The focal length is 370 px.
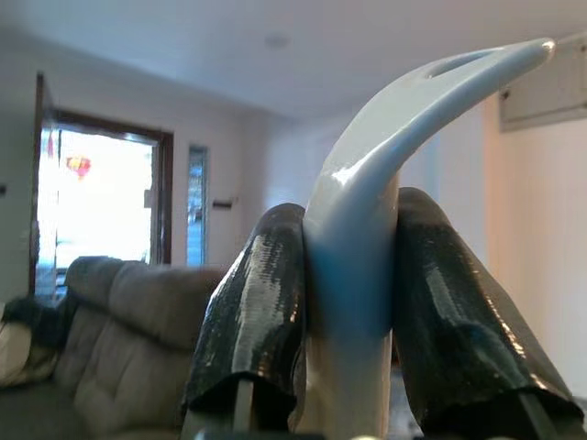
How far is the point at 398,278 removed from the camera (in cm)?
7.2

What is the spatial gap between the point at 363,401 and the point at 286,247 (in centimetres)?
4.8

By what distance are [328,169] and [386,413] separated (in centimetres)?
6.7

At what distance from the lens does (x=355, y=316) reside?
7.8cm

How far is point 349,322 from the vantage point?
0.258 ft

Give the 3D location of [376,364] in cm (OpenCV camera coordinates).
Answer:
(1.9, 3.4, 8.6)

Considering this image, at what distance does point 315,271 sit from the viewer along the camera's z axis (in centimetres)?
7.5

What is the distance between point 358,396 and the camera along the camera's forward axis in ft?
0.290

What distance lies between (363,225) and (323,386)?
1.71 inches

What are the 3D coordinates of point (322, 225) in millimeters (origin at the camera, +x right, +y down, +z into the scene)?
(6, 2, 73)

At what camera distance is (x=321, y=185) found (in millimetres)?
78

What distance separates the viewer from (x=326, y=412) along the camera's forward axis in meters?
0.091

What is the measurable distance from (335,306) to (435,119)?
0.135 feet

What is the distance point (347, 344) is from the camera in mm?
82

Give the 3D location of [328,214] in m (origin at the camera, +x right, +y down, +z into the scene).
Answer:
(0.007, 0.000, 0.072)

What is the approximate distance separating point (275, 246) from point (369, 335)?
3.1cm

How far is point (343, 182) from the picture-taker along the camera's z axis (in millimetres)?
70

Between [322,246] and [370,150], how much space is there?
0.067 feet
